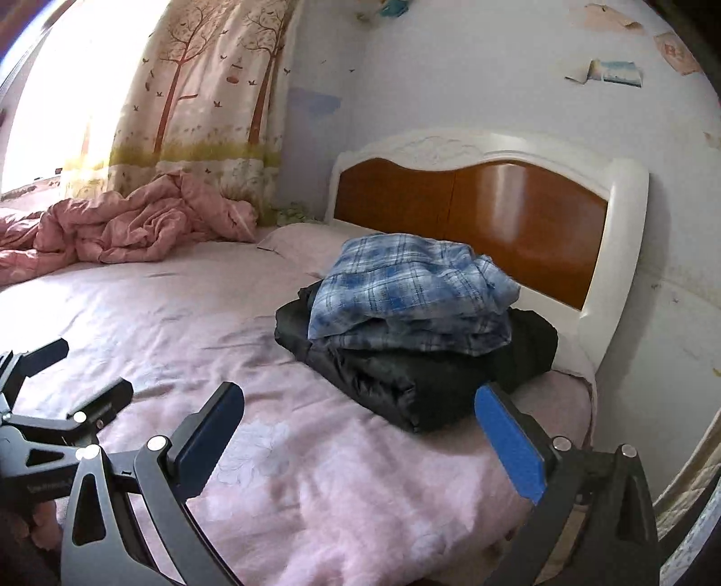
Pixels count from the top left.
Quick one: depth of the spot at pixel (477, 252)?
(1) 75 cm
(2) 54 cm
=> 1
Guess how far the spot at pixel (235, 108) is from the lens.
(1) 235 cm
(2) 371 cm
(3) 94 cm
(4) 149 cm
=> 3
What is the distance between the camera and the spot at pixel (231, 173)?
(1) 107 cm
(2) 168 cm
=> 1
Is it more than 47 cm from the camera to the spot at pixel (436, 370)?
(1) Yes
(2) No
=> 2
